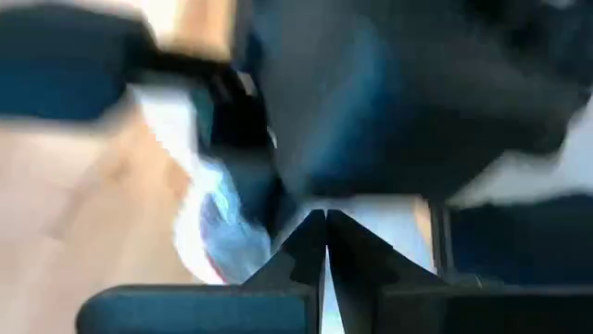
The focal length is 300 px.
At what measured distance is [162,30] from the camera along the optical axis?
0.343m

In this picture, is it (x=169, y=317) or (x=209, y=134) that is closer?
(x=169, y=317)

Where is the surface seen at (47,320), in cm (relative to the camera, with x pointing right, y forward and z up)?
(-17.2, 20.4, -10.3)

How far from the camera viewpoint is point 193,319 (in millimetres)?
35

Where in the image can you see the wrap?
[218,223]

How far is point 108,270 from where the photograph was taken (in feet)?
0.740

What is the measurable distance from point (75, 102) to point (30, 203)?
195 millimetres

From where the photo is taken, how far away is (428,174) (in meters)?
0.086

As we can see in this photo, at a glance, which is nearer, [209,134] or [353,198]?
[353,198]

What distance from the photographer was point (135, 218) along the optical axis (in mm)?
247

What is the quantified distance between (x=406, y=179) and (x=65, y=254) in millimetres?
255

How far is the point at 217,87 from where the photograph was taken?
0.430ft

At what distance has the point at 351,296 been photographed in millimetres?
75

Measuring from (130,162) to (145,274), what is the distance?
0.099 m

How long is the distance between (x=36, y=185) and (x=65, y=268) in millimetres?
75

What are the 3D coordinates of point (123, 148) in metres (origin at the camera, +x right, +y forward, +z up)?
(-0.159, 0.271, 0.019)

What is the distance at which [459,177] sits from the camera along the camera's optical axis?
87 millimetres

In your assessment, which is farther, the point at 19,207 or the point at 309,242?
the point at 19,207
